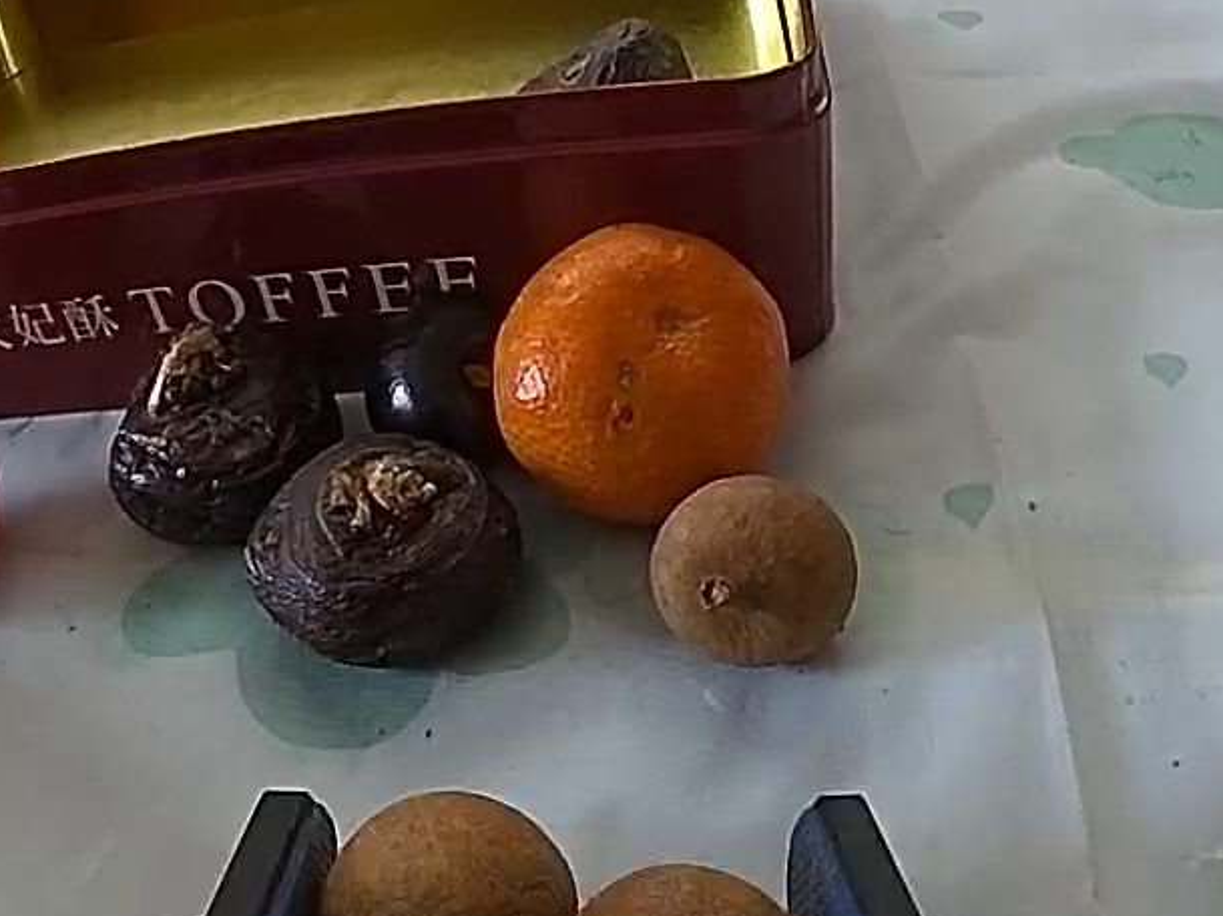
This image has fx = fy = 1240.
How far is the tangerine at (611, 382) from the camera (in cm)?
16.8
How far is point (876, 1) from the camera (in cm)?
29.7
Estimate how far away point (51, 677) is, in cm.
17.1
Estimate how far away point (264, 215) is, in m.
0.185
